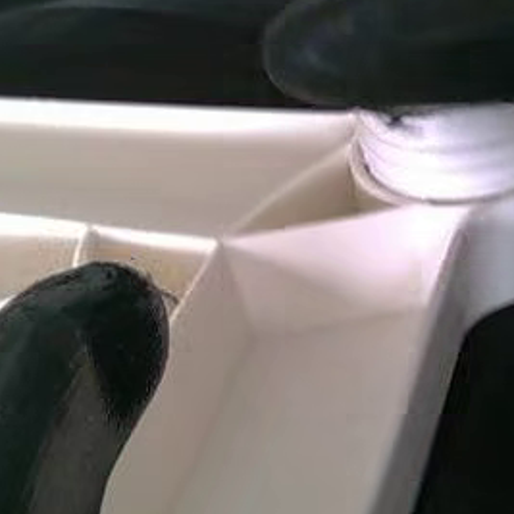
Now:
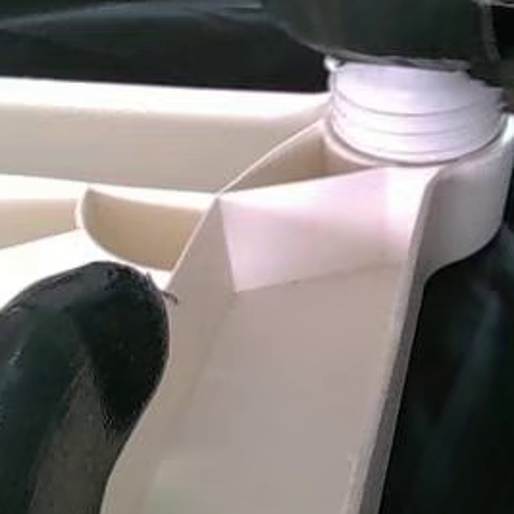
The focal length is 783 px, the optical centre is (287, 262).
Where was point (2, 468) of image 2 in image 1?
on the gripper
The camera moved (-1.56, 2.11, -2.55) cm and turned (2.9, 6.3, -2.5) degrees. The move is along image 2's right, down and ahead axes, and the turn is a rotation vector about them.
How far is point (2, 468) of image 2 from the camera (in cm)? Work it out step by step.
Same point in image 1: it moves with the camera, so can't triangulate
Estimated depth ≈ 6.1 cm
